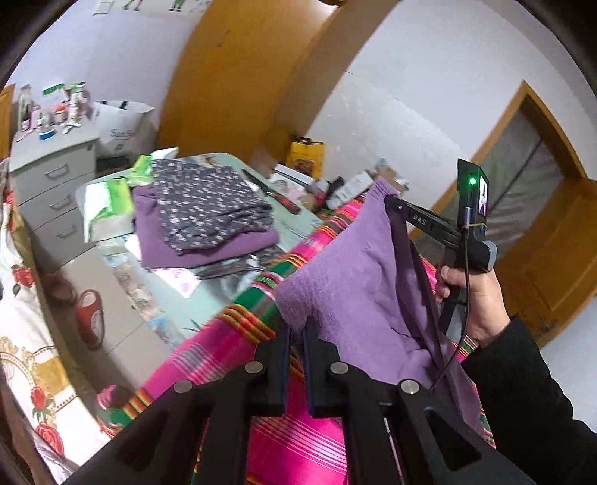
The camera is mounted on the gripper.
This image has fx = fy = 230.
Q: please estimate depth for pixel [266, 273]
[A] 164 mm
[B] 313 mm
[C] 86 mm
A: B
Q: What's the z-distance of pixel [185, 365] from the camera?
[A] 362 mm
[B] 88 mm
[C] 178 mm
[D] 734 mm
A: C
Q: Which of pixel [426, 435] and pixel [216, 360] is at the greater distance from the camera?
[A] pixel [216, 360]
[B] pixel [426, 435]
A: A
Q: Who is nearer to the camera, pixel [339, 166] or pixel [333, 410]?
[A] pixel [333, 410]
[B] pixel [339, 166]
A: A
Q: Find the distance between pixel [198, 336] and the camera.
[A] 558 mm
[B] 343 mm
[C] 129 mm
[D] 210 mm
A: D
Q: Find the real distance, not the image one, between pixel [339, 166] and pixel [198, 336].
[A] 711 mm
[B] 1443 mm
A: B
